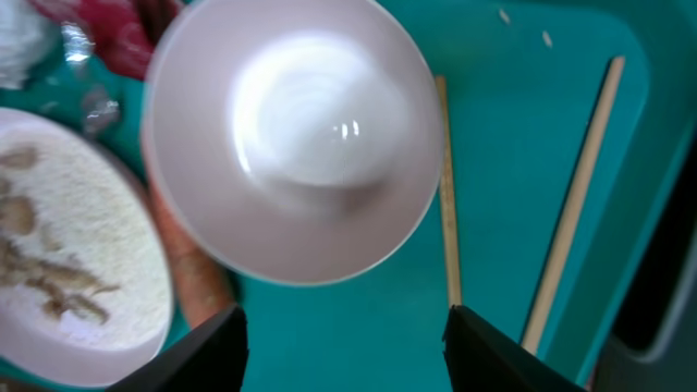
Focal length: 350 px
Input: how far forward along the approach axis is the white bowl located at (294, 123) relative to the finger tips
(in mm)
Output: ~105 mm
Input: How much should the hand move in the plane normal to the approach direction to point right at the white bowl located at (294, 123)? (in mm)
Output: 26 mm left and 30 mm up
